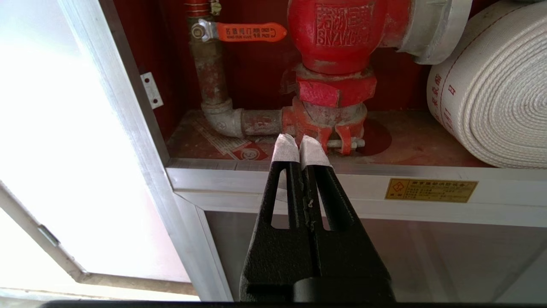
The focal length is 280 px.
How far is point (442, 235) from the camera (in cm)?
36.1
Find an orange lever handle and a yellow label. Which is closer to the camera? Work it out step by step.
Orange lever handle: pixel (250, 31), depth ≈ 27.4 cm
Yellow label: pixel (431, 190), depth ≈ 31.3 cm
Comparison: 27.4 < 31.3
Closer to the camera: orange lever handle
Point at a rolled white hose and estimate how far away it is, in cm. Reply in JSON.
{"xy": [496, 94], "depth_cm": 27.7}
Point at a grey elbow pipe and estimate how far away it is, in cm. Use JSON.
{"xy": [222, 117], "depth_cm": 37.0}
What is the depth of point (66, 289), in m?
1.11
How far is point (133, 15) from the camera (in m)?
0.30
